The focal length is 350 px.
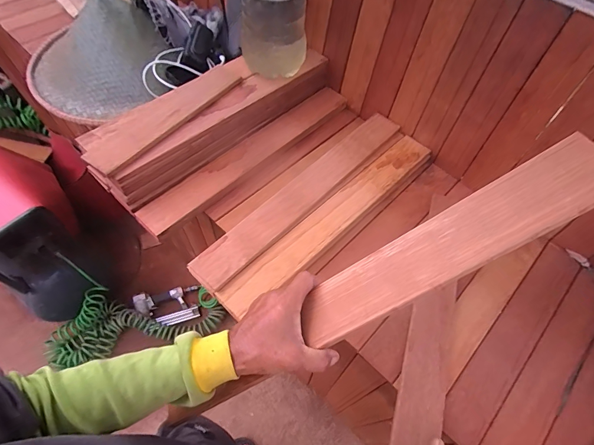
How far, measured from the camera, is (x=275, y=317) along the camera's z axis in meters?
0.343

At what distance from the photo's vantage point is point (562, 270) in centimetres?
60.6

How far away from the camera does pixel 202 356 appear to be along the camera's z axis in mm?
332

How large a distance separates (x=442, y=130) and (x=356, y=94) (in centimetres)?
21.1

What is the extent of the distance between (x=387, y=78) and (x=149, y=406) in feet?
2.291

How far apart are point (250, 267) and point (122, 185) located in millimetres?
254

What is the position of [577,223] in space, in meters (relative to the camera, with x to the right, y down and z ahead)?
(0.500, 0.003, 0.604)

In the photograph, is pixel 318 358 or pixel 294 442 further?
pixel 294 442

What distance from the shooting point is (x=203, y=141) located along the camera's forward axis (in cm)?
67.3

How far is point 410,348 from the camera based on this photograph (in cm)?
51.8

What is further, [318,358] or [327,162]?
[327,162]

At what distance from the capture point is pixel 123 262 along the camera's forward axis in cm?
144.3

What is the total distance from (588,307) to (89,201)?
5.391 ft

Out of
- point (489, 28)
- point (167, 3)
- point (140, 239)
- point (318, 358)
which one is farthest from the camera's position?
point (140, 239)

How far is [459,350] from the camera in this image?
1.713 ft

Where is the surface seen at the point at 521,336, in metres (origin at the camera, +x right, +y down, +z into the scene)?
(0.365, 0.185, 0.540)

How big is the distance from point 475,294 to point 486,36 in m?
0.418

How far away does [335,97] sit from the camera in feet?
2.640

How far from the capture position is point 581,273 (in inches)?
23.74

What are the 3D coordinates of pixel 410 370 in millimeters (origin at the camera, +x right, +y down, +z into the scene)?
(170, 221, 500)

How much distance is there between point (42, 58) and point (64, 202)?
55.9 centimetres

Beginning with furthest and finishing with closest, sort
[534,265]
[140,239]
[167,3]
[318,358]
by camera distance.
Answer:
[140,239], [167,3], [534,265], [318,358]

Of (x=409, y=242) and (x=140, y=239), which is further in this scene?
(x=140, y=239)
